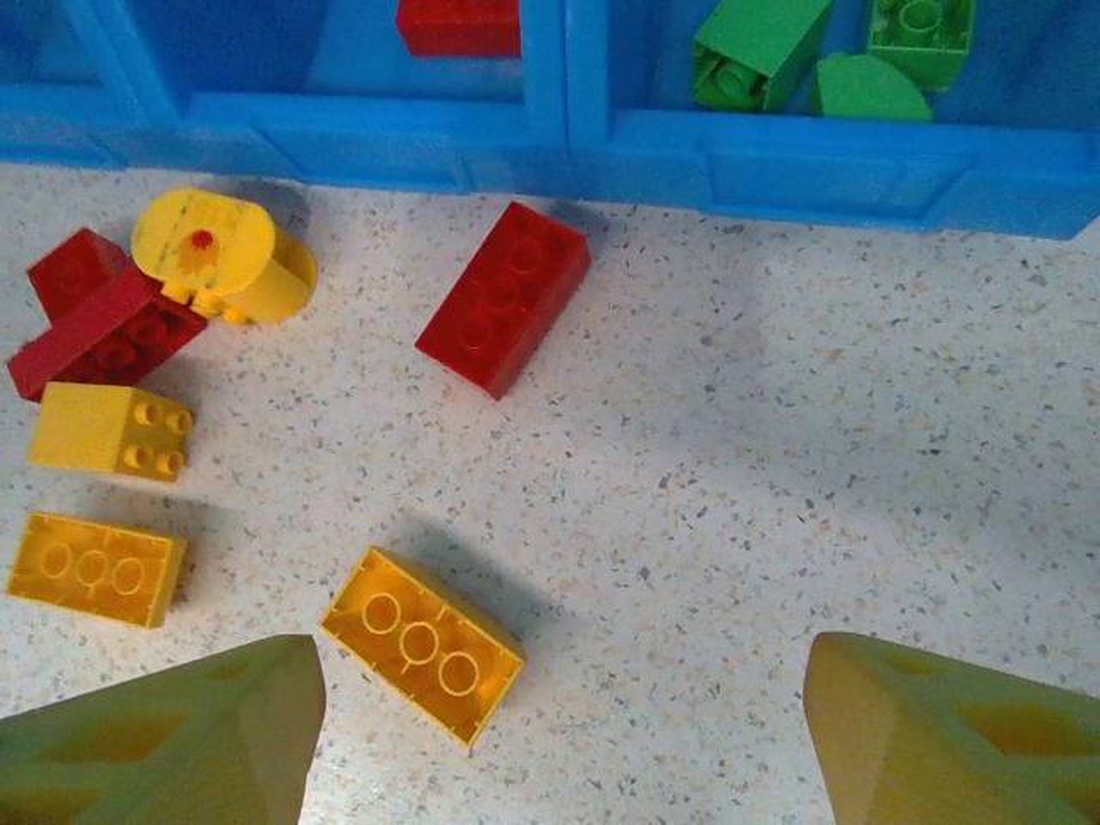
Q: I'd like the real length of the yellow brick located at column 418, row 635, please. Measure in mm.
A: 63
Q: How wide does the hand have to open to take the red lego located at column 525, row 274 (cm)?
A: 3.6
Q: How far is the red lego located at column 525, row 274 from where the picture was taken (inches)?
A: 9.2
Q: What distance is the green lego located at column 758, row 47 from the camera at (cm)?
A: 21.8
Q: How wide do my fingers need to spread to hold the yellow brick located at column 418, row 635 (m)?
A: 0.034
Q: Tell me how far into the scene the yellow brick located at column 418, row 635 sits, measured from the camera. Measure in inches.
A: 8.5
